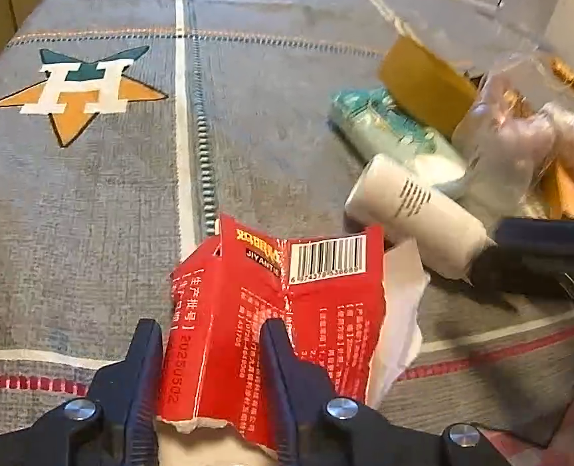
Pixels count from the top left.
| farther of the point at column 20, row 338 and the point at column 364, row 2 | The point at column 364, row 2 |
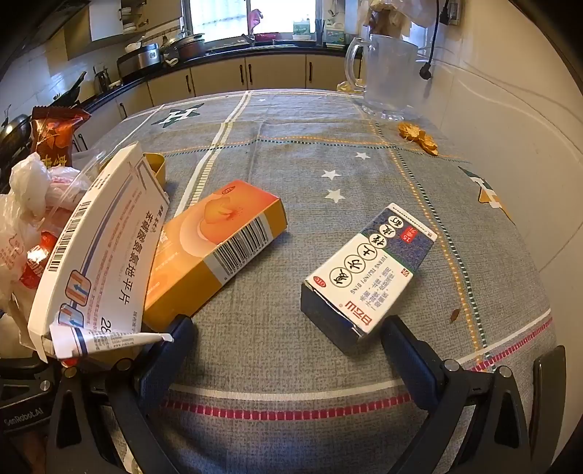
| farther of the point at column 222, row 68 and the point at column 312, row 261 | The point at column 222, row 68 |
